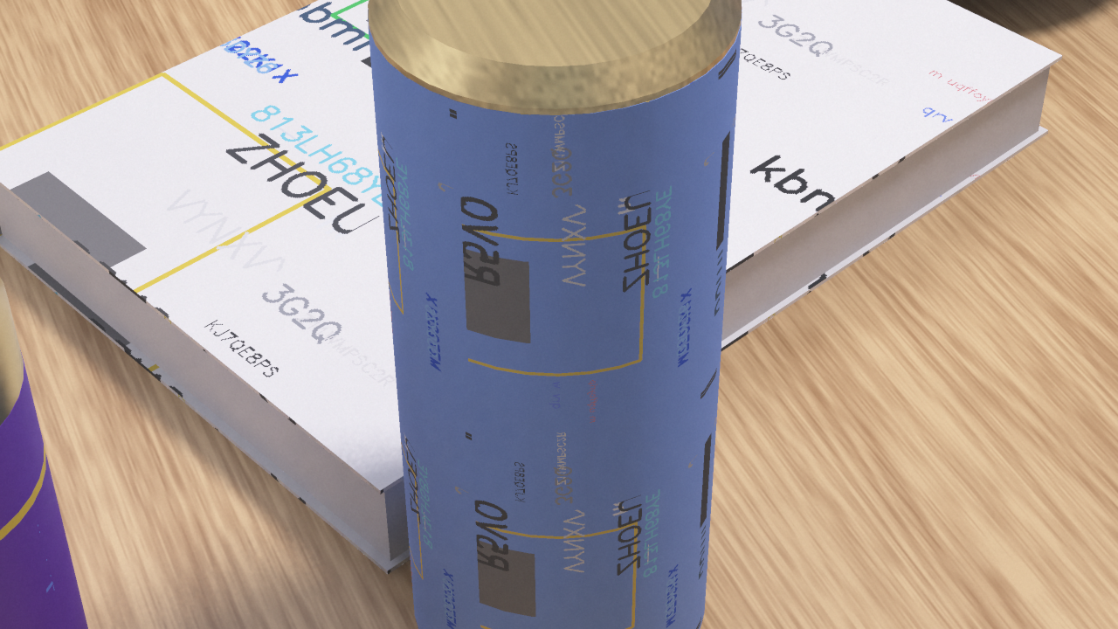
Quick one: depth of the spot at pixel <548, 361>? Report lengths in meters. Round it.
~0.29 meters
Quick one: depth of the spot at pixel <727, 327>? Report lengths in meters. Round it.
~0.42 meters
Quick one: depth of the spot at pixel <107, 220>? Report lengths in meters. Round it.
~0.42 meters
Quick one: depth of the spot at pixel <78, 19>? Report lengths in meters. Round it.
~0.52 meters
